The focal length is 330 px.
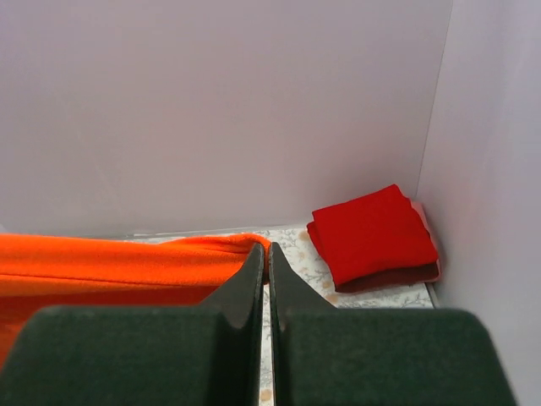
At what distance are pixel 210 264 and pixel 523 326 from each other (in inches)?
19.21

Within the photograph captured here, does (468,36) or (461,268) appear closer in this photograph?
(468,36)

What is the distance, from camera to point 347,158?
79.1cm

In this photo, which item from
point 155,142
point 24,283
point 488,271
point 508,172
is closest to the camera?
point 24,283

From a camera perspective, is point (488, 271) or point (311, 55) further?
point (311, 55)

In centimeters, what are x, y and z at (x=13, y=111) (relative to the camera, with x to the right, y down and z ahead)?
(-59.1, -22.0, 75.5)

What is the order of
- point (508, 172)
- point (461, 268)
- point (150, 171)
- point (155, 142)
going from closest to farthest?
point (508, 172), point (461, 268), point (155, 142), point (150, 171)

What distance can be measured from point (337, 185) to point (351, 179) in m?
0.037

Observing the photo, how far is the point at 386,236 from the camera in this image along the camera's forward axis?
2.304 ft

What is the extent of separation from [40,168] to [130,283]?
0.891 m

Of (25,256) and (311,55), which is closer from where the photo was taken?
(25,256)

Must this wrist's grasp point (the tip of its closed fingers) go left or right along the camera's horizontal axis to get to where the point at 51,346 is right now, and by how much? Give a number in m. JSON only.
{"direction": "left", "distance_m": 0.020}

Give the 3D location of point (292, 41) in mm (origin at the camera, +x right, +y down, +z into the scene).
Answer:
(42, -314, 626)

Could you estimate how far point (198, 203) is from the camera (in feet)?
2.993

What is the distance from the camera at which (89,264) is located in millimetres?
168

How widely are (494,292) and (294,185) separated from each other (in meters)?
0.485

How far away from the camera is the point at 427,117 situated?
2.335 ft

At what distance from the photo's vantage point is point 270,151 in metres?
0.790

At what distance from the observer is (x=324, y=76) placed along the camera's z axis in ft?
2.185

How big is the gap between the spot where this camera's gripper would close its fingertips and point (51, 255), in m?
0.117

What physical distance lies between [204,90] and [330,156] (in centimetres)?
32.1

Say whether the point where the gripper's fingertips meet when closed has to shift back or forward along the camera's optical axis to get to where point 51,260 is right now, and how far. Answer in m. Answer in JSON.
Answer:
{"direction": "forward", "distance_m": 0.023}

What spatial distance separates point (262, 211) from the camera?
3.009 feet

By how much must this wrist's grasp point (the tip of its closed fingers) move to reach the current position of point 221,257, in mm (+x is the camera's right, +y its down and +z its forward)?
(-22, 5, 12)

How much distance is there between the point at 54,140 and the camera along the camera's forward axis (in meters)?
0.803

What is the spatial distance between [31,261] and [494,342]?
0.615 m

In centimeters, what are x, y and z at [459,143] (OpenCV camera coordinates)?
(33.8, -11.3, 59.0)
